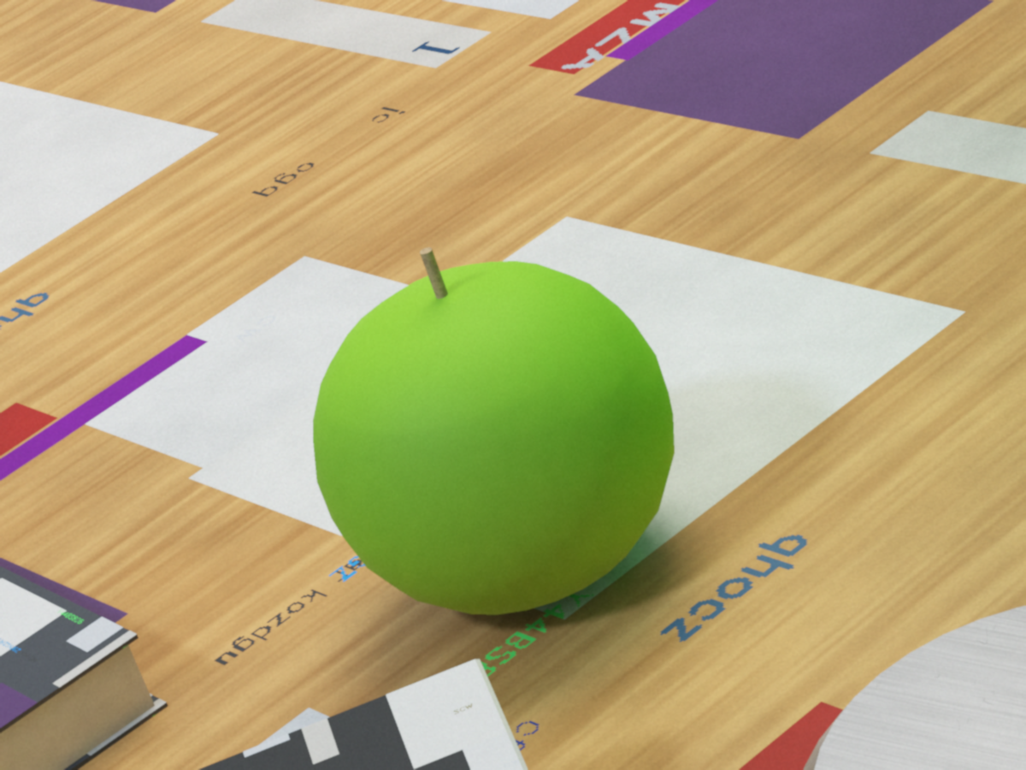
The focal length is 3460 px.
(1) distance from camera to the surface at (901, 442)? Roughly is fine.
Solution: roughly 28 inches
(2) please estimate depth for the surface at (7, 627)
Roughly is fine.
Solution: roughly 28 inches
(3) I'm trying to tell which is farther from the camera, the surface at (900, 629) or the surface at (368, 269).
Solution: the surface at (368, 269)
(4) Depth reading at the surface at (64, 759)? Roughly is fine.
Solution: roughly 27 inches
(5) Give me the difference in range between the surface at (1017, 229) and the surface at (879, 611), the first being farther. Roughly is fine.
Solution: roughly 4 inches
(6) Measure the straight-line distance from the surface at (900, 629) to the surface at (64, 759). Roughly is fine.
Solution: roughly 7 inches
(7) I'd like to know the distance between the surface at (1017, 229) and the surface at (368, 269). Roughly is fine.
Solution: roughly 7 inches
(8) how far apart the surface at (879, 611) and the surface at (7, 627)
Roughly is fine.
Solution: roughly 7 inches
